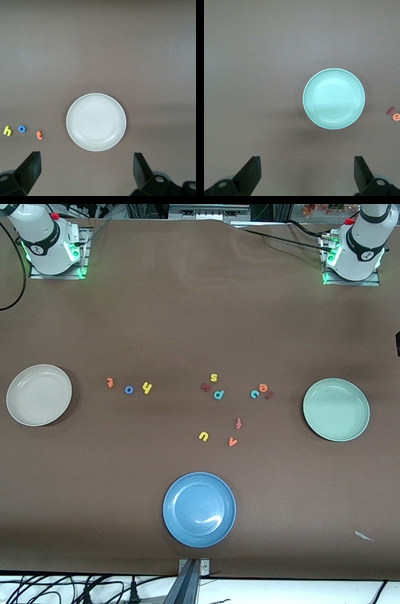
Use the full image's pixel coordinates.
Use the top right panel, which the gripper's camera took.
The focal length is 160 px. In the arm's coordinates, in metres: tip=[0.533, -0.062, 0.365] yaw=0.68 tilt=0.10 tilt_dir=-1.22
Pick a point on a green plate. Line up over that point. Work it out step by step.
Green plate: pixel (334, 99)
Where the gripper would land: (318, 98)
Gap right in the picture ≈ 0.051 m
Gap up in the picture ≈ -0.005 m
Picture right, in the arm's axes = (cos(yaw), sin(yaw)) = (cos(0.68), sin(0.68)) = (0.778, 0.629)
Picture up, in the arm's axes = (-sin(yaw), cos(yaw)) = (-0.629, 0.778)
Move = gap right * picture right + gap up * picture up = 0.051 * (0.778, 0.629) + (-0.005) * (-0.629, 0.778) = (0.043, 0.028) m
Target = tip + move = (0.533, -0.062) + (0.043, 0.028) = (0.576, -0.034) m
Length of the move = sqrt(0.043^2 + 0.028^2) = 0.051 m
Lined up before the move (within 0.02 m)? 0.051 >= 0.02, so no
